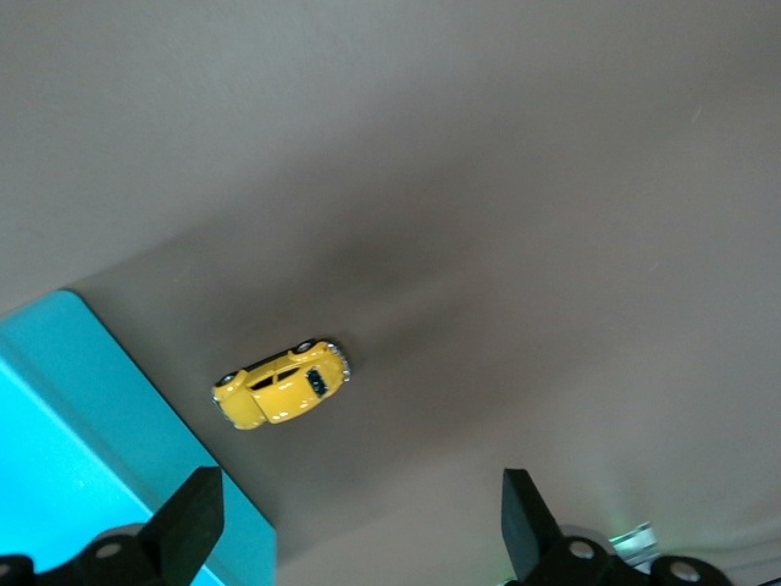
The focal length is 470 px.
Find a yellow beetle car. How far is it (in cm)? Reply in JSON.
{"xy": [275, 390], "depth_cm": 36.1}
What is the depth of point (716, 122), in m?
0.353
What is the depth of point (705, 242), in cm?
39.3
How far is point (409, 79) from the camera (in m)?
0.314
